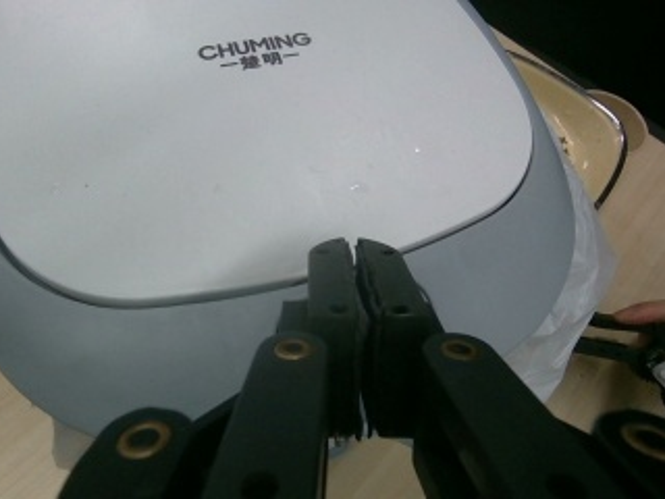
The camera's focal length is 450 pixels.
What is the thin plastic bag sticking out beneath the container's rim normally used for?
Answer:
A plastic bag like that is normally used to hold or line things, such as collecting rubbish.
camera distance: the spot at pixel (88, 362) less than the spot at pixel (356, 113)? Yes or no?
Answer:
yes
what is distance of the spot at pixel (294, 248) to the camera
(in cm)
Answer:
10 cm
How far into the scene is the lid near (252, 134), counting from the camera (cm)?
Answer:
11 cm
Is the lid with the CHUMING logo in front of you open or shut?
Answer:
The lid is shut.
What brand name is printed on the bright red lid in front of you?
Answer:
The lid is white or light grey rather than bright red, and the name printed on it is CHUMING.
